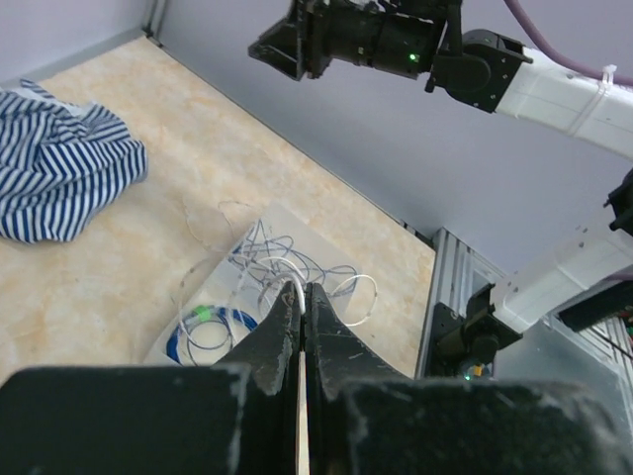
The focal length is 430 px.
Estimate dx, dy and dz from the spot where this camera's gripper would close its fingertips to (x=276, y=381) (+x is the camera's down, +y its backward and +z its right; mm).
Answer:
(3, 82, -2)

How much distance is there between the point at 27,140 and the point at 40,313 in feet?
0.684

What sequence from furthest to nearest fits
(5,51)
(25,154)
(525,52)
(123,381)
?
(5,51) > (25,154) > (525,52) > (123,381)

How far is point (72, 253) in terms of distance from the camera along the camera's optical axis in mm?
485

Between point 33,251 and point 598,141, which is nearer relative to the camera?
point 598,141

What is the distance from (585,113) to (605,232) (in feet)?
0.505

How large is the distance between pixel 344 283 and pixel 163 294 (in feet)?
0.933

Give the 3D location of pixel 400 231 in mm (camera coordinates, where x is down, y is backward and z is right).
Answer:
(-13, -855, 165)

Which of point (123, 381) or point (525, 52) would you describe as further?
point (525, 52)

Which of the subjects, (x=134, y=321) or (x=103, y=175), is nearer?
(x=134, y=321)

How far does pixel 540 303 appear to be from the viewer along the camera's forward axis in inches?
22.12

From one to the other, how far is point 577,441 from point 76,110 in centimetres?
67.7

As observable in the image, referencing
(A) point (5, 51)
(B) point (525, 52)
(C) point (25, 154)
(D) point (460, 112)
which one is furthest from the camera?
(D) point (460, 112)

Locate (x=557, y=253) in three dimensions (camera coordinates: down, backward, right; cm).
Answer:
(2.0, -53.3, 29.7)

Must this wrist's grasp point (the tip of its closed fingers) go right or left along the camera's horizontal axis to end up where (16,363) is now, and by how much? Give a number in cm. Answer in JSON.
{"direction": "left", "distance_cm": 28.4}

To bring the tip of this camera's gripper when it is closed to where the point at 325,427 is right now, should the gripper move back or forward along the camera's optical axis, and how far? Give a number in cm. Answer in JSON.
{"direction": "back", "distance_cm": 10.0}

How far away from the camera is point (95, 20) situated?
69.0 cm

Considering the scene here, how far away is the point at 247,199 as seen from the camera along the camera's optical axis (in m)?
0.683

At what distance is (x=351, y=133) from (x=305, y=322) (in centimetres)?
79.6

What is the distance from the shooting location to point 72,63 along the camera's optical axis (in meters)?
0.656

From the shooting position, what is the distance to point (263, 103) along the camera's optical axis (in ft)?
2.898

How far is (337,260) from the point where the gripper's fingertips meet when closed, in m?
0.558

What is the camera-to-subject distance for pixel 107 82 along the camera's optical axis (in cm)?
66.8

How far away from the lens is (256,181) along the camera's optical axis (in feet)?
2.359

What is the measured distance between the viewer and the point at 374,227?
2.677 ft

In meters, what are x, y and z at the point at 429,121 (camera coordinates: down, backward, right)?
(-0.216, -0.801, 0.210)

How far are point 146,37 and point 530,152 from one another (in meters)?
0.764
